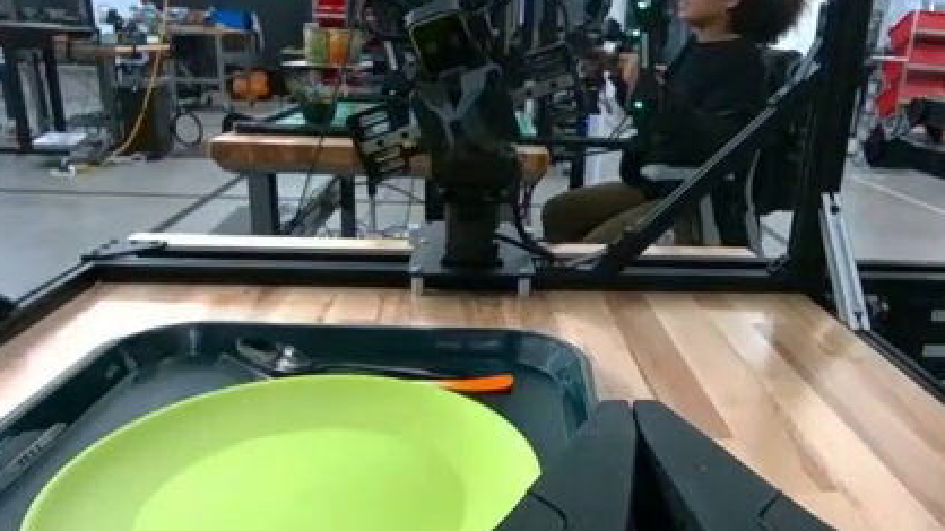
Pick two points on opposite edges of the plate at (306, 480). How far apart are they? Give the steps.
True size: about 25.1 cm
Edges: (27, 512), (536, 462)
Size in the image = sqrt((536 - 27)^2 + (512 - 462)^2) = 511 px
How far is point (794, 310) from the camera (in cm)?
76.8
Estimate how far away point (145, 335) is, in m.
0.560
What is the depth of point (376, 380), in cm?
49.6
